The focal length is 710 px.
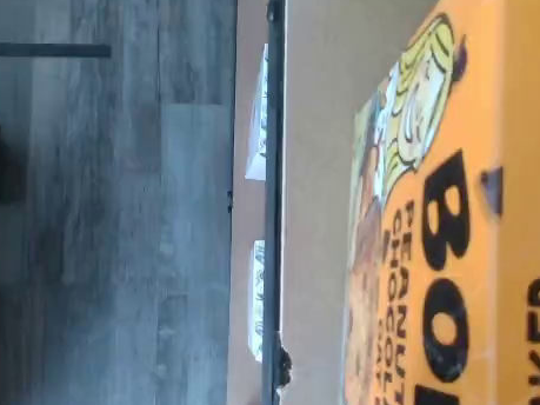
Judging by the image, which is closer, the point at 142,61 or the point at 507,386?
the point at 507,386

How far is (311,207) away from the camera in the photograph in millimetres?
259

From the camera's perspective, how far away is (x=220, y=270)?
3.181ft

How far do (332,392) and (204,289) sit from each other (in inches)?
28.46

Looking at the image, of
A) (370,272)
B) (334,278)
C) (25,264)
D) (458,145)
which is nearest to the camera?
(458,145)

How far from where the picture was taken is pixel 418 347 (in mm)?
144

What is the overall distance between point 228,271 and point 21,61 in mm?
400

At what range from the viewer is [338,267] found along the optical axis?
256mm

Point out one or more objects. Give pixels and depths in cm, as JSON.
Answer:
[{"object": "orange box", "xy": [528, 186], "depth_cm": 10.9}, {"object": "tan shelf board", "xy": [318, 186], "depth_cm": 26.0}]

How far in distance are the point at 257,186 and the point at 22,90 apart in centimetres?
35.2

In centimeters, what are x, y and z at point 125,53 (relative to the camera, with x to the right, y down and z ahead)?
(-20.1, -20.7, 99.6)

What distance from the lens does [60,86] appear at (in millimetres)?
983

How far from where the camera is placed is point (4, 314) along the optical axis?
0.940m

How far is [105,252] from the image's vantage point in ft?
3.150

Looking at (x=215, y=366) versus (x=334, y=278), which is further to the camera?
(x=215, y=366)

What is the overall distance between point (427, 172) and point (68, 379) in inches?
34.33

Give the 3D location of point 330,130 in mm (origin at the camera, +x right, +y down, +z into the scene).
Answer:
(22, -27, 264)

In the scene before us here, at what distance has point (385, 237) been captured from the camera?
0.613 feet
